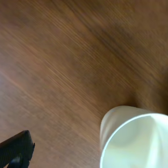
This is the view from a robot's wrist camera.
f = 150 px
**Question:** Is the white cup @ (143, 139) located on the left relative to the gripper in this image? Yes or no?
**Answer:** No

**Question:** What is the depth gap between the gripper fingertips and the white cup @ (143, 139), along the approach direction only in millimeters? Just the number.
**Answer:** 67

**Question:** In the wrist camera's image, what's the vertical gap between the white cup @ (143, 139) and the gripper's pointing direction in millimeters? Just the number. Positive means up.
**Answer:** -71

